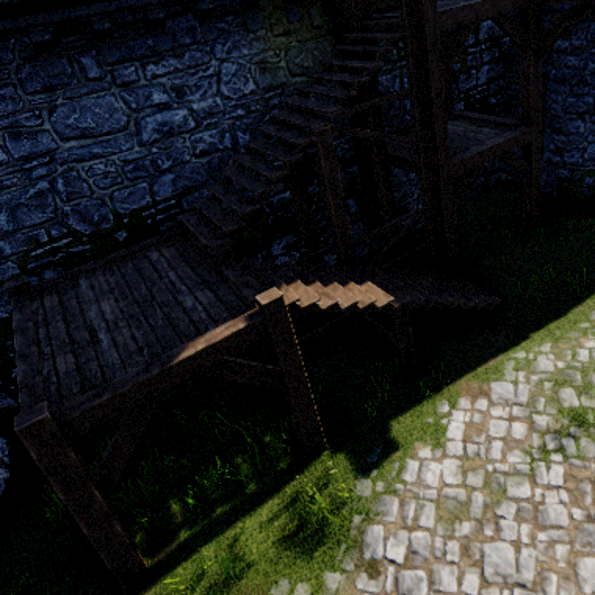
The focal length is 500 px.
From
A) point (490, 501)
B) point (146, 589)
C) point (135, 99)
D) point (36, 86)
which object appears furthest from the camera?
point (135, 99)

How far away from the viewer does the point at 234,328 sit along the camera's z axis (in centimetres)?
707

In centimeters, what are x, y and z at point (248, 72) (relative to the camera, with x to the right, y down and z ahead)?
(-110, -508, 1089)

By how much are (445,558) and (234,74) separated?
9771 millimetres

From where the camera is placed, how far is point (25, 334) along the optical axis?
8.23 m

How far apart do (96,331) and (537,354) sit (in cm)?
757

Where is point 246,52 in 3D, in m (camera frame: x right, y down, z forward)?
(-1.13, -5.46, 10.68)

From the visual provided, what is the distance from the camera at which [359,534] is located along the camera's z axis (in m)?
7.65

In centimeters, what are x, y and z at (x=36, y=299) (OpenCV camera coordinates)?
(-426, -7, 919)

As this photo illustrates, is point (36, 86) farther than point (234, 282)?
Yes

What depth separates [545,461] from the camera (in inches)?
299

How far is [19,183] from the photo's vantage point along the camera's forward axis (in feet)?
32.8

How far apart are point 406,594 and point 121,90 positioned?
32.0 ft

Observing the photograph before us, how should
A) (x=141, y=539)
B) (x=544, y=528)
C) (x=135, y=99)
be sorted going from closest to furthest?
(x=544, y=528)
(x=141, y=539)
(x=135, y=99)

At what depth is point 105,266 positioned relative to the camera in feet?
31.7

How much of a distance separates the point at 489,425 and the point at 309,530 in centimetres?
322

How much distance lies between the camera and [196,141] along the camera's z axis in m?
11.1

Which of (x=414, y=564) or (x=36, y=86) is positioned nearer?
(x=414, y=564)

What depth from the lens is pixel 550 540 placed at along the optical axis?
22.2ft

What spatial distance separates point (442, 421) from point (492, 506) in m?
1.56

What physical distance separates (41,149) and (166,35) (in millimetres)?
3223

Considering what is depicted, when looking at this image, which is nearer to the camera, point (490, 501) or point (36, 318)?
point (490, 501)

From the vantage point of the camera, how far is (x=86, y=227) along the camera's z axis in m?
10.9
